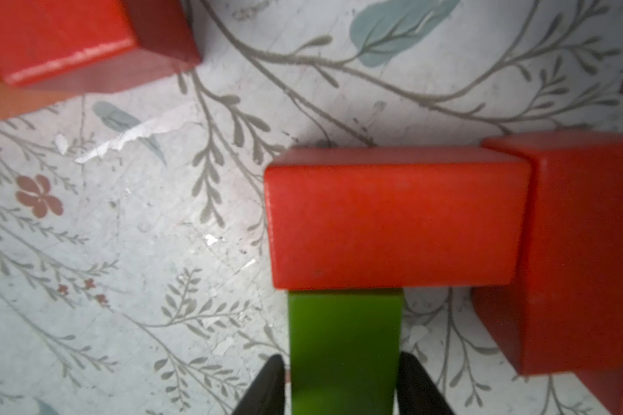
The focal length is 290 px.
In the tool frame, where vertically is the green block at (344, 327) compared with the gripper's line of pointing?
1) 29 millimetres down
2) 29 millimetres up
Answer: 2)
